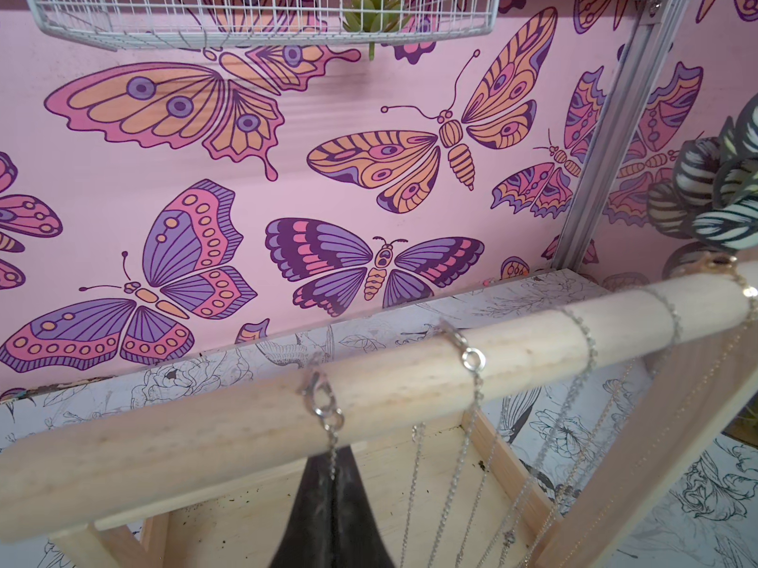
> Give me the depth of the pale wooden jewelry display stand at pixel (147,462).
~5.8 cm
> What's the lateral misalignment of the pale wooden jewelry display stand relative to the jaws?
left by 3.4 cm
